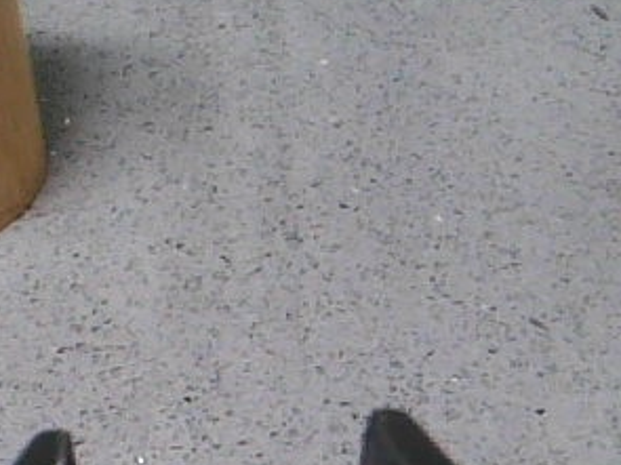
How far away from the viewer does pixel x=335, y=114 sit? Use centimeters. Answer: I'd say 40.8 cm.
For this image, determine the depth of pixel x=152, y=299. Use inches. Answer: It's about 13.5 in away.
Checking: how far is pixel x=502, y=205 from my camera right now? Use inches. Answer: Pixel x=502, y=205 sits about 15.0 in away.
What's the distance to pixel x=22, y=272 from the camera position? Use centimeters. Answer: Roughly 34.6 cm.
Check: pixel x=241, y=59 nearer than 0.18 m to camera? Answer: No.
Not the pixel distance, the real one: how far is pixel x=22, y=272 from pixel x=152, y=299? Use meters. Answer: Looks like 0.047 m.
